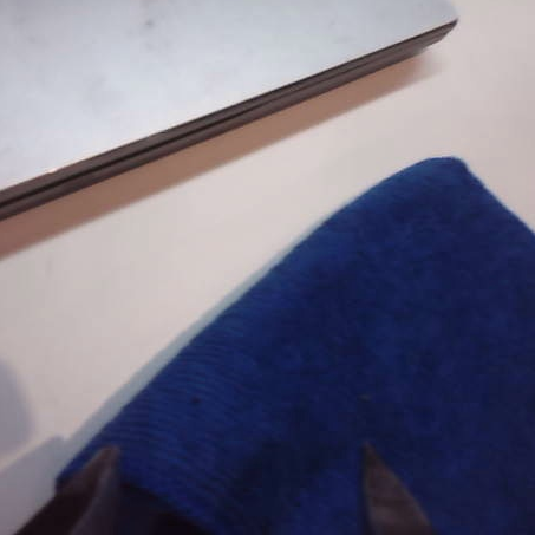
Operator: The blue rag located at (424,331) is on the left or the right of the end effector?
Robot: right
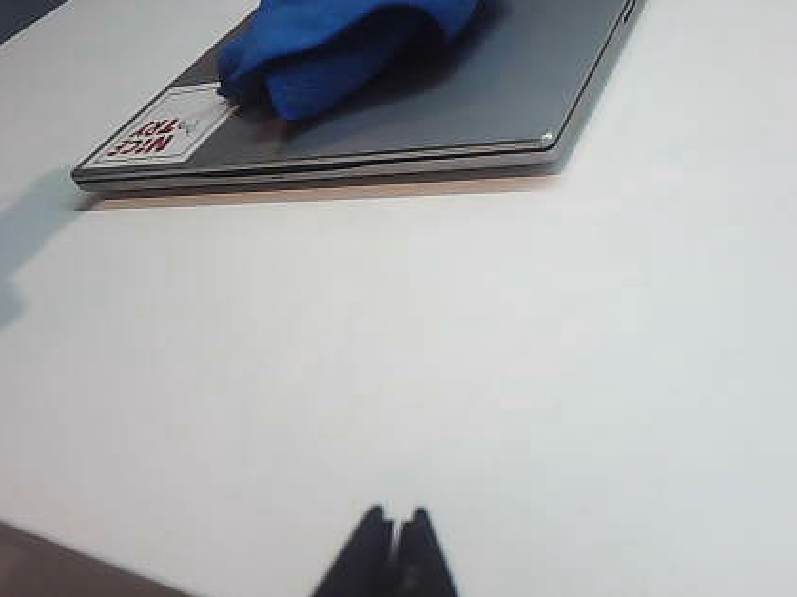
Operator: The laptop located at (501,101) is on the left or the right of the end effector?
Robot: right
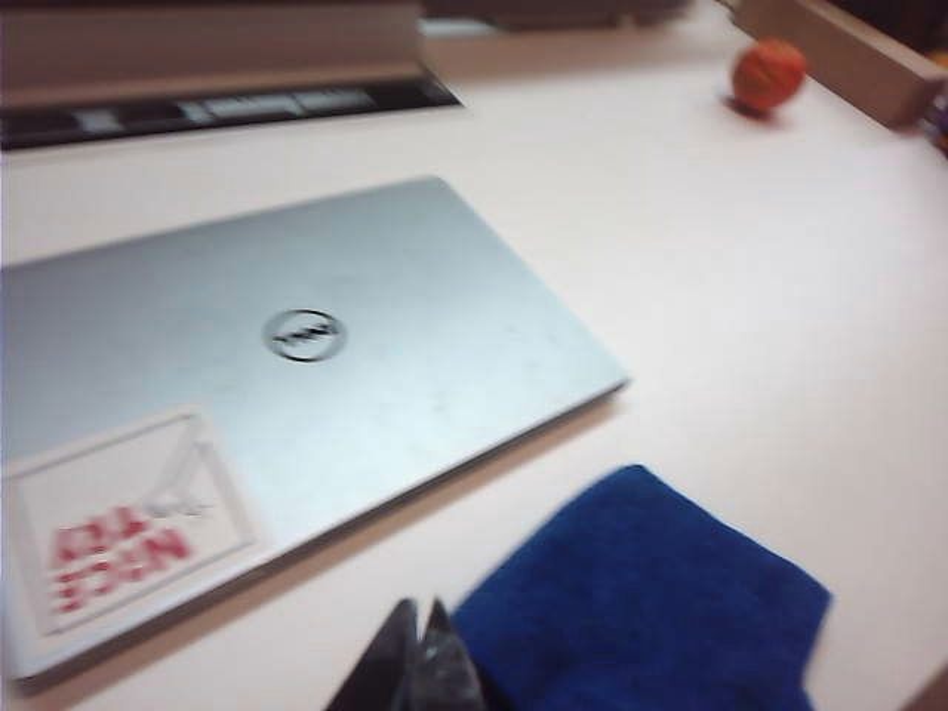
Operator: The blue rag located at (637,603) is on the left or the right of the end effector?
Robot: right
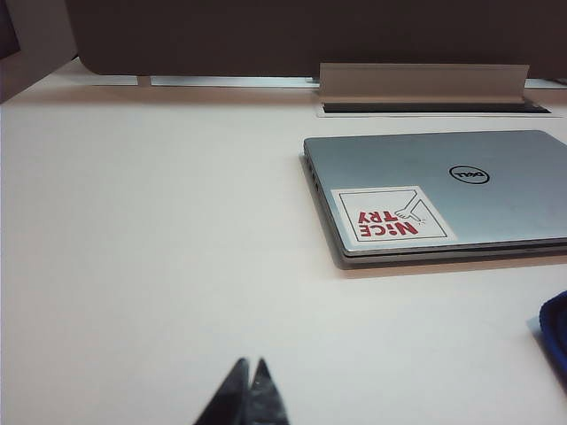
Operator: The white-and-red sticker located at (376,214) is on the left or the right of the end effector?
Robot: right
